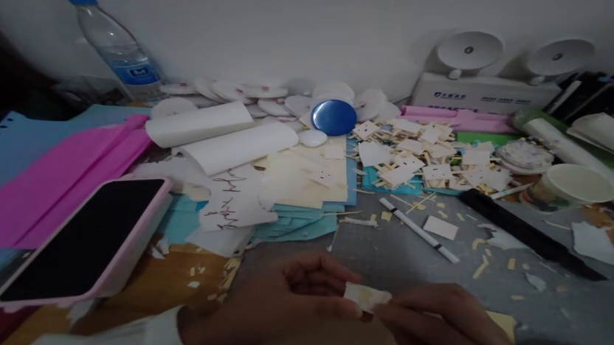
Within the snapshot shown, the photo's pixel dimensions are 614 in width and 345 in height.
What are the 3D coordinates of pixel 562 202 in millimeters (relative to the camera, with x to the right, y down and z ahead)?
(316, 50, 247)

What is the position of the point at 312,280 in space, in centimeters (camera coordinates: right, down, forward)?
(0.7, 12.9, 21.6)

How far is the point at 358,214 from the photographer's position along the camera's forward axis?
30.9 cm

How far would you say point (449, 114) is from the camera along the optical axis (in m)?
0.41

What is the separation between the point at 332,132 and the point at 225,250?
27.9 centimetres

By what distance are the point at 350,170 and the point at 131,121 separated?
397 millimetres

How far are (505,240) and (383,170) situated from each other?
19.2 centimetres

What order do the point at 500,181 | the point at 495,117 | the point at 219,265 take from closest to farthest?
the point at 219,265
the point at 500,181
the point at 495,117

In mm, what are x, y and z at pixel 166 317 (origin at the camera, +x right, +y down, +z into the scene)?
(-109, 152, 209)

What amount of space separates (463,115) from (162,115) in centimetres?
54.4

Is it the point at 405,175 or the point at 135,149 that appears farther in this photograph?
the point at 135,149

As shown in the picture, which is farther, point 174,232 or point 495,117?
point 495,117

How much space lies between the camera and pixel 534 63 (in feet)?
1.02

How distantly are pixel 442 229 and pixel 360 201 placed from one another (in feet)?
0.38

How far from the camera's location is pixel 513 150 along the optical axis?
0.33 m

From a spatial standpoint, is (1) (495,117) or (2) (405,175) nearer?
(2) (405,175)

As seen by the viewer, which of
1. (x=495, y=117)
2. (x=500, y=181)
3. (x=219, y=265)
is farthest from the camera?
(x=495, y=117)

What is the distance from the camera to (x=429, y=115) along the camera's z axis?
0.42 metres

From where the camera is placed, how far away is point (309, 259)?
0.709 feet

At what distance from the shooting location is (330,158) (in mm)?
373

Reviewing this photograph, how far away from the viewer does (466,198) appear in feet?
1.01

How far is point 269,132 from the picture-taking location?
0.39m

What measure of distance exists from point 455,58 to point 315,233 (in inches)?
16.16
